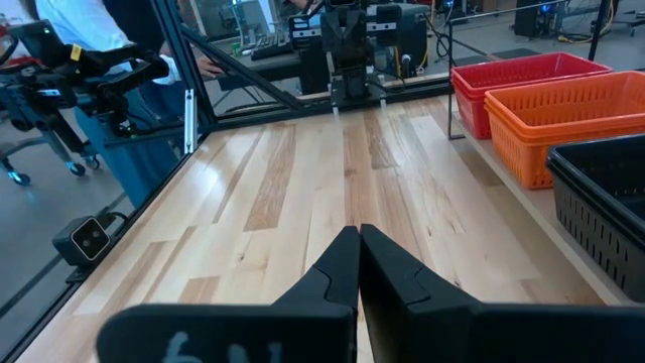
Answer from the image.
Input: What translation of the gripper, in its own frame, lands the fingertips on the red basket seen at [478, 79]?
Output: right 20.1 centimetres; up 3.3 centimetres; forward 38.3 centimetres
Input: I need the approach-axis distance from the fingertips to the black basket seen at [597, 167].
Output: around 15.0 centimetres
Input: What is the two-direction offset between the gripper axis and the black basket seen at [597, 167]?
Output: right 20.4 centimetres; down 2.2 centimetres
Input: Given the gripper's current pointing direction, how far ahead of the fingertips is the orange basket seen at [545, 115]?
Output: around 27.4 centimetres
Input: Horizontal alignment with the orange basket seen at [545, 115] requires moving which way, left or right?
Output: right
